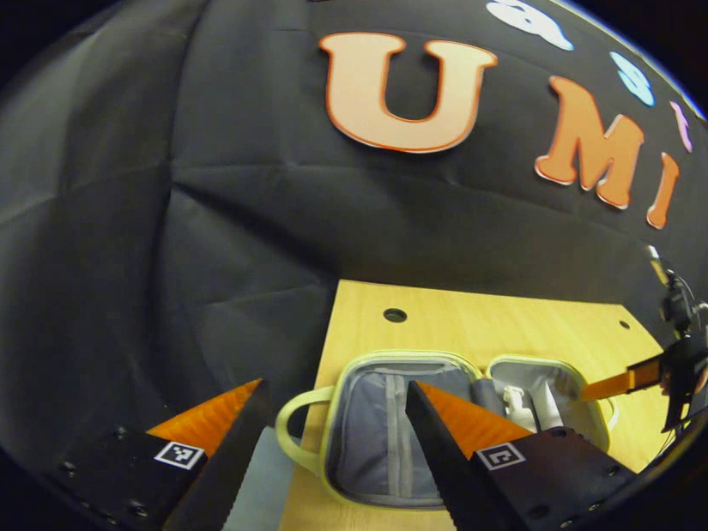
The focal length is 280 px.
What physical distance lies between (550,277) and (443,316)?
1.015 ft

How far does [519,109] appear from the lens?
355 mm

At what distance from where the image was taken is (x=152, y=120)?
0.369 m

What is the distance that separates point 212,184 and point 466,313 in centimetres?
73.1

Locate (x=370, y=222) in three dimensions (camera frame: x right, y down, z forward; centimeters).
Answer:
(3.3, -9.8, 54.4)

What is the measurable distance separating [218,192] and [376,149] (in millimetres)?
344

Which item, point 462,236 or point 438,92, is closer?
point 438,92

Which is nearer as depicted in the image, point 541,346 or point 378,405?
point 378,405

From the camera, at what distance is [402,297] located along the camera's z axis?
29.67 inches

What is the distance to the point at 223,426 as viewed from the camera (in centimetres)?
8.8

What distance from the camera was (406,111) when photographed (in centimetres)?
40.6

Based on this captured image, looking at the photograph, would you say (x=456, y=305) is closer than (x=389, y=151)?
No

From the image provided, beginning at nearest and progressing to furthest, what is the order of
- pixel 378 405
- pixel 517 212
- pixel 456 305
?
1. pixel 378 405
2. pixel 517 212
3. pixel 456 305

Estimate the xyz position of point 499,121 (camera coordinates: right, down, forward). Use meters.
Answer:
(0.264, -0.296, 0.379)

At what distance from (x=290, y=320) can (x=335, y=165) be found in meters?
0.461

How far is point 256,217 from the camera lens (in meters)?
0.565

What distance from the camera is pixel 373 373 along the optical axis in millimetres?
407

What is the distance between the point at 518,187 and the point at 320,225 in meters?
0.415

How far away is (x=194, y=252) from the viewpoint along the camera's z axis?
1.839 ft

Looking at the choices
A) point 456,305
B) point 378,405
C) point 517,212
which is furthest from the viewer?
point 456,305

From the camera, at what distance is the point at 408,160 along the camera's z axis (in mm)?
460

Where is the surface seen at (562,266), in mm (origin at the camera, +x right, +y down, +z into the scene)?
(508, -4, 527)

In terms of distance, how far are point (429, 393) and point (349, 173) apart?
45.0cm
